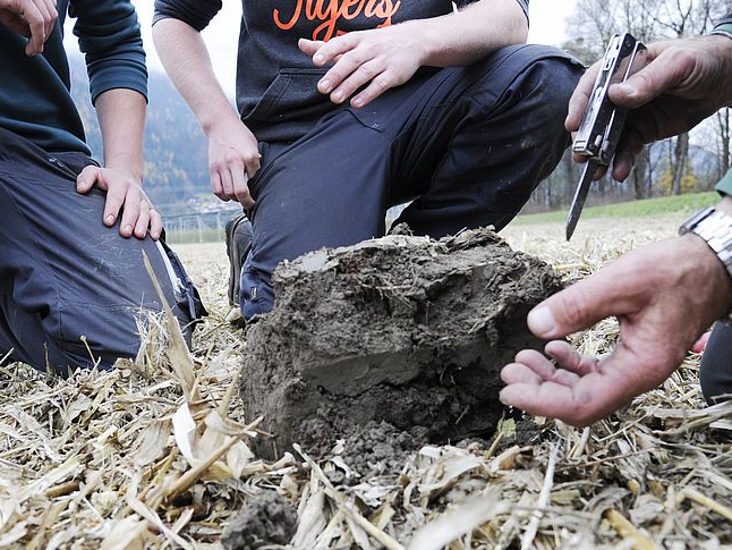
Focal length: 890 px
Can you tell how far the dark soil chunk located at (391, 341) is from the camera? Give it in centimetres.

69.1 centimeters

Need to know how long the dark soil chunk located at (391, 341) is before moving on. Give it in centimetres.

26.8 centimeters

